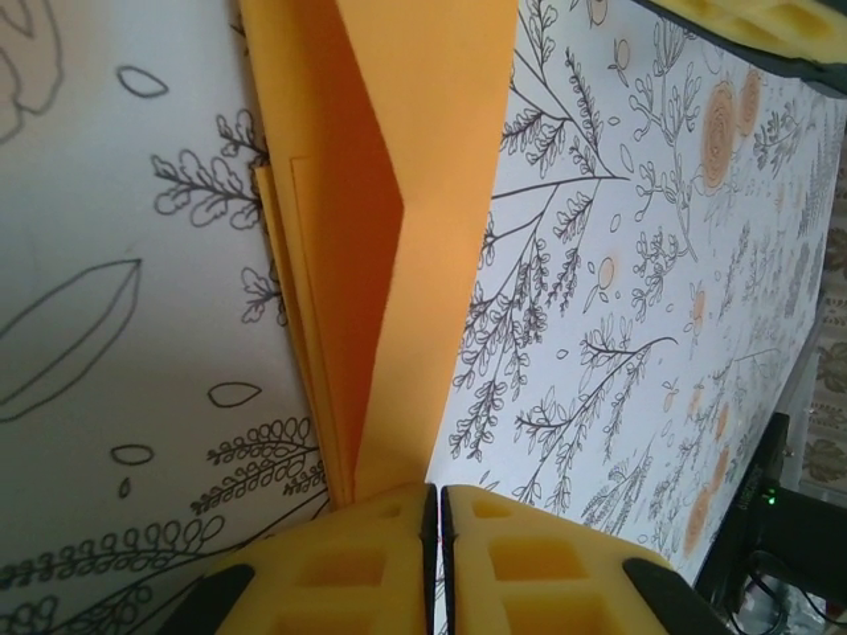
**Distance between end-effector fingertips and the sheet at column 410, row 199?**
2.2 in.

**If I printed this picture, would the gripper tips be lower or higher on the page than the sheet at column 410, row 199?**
Lower.

